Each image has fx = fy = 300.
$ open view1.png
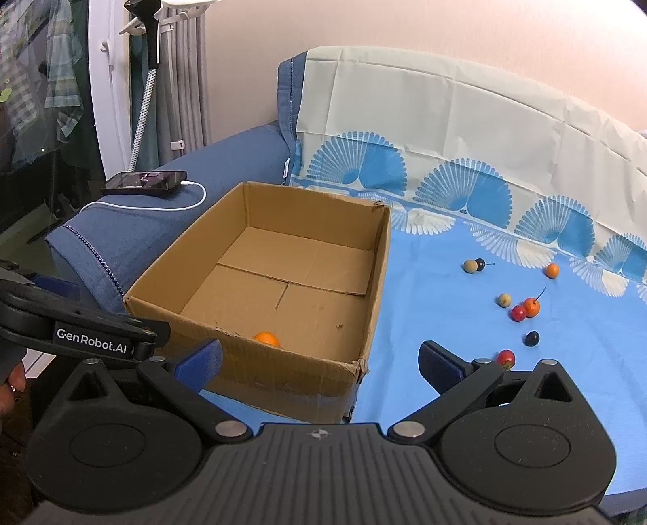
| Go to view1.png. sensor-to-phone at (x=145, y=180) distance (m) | 0.456 |
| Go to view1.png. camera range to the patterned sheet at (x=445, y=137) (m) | 0.668 |
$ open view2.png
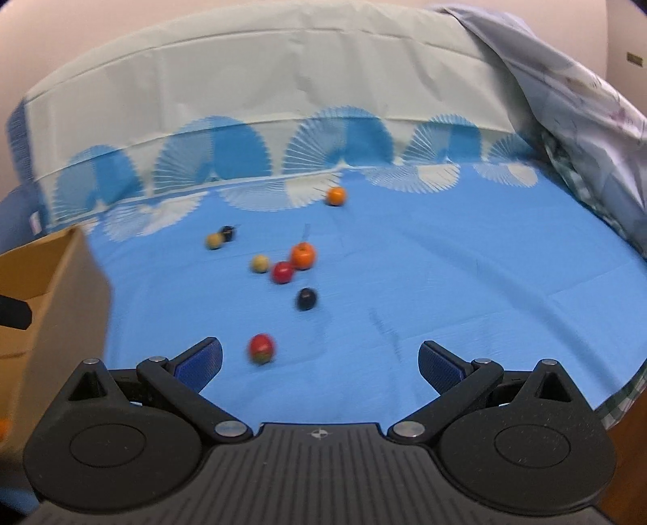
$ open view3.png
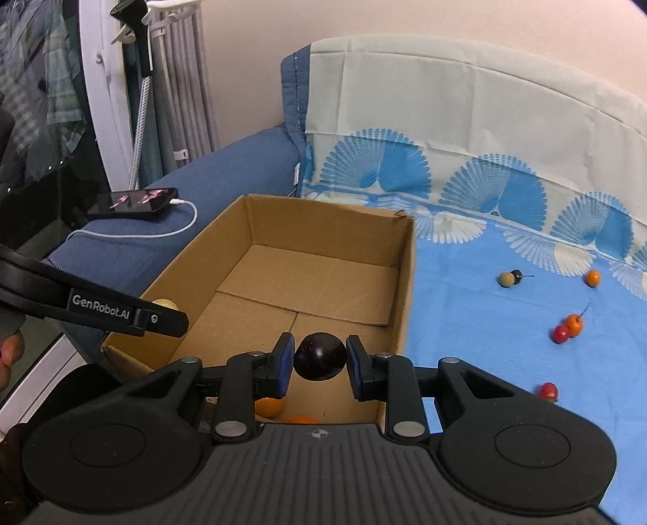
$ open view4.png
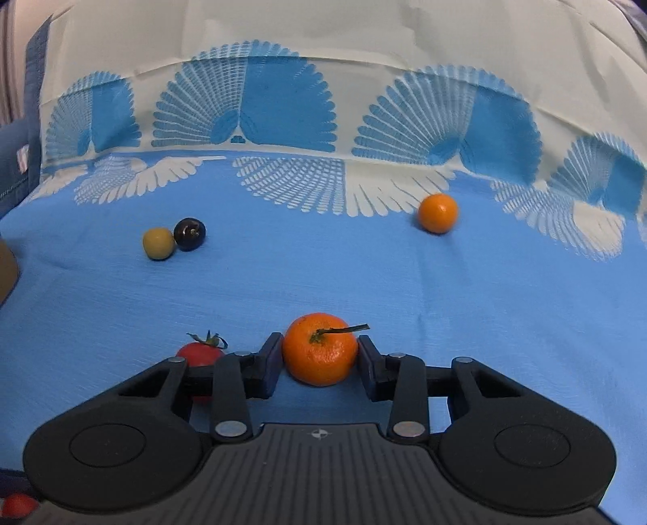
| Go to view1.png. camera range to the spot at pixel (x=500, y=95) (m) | 0.569 |
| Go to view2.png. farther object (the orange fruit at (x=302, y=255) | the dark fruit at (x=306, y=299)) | orange fruit |
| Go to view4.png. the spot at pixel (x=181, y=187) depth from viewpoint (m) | 0.311 |
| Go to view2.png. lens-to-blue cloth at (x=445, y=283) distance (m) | 0.399 |
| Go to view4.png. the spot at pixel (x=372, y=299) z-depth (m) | 0.194 |
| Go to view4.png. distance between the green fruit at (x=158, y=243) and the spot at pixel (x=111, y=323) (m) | 0.074 |
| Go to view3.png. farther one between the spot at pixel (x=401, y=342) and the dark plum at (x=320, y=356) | spot at pixel (x=401, y=342) |
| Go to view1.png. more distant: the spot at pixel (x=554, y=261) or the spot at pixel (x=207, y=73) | spot at pixel (x=207, y=73) |
